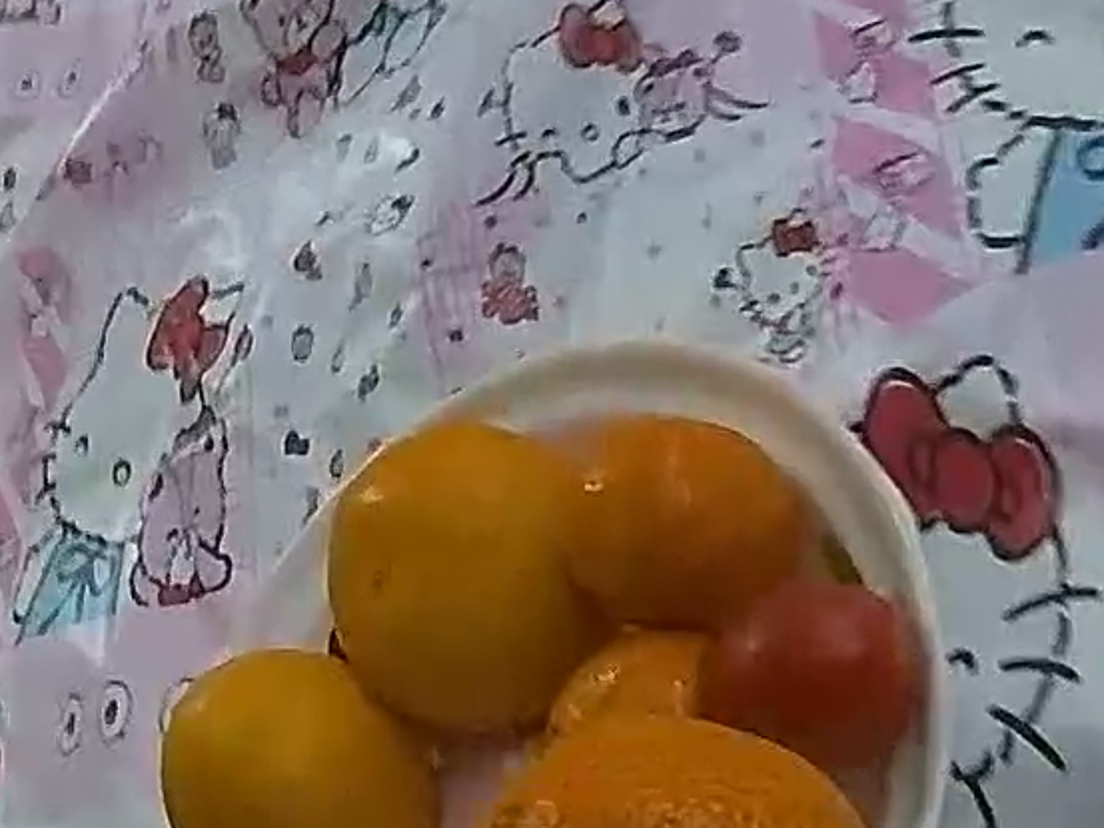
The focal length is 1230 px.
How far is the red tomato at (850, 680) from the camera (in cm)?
19.7
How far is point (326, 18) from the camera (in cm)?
39.9
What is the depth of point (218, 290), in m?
0.387
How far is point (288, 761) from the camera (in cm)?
24.1
